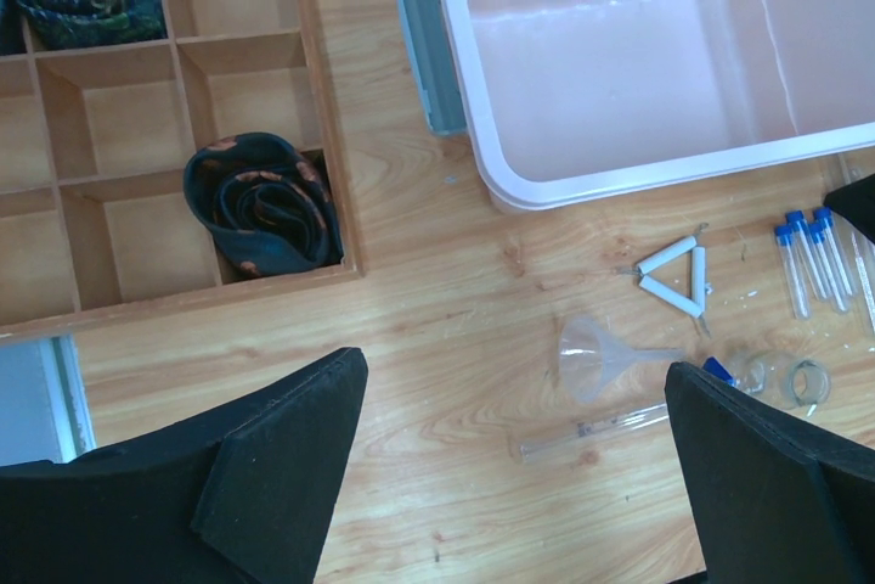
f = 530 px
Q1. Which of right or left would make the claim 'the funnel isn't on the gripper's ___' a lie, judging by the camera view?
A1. right

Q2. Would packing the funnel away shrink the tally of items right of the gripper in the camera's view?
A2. yes

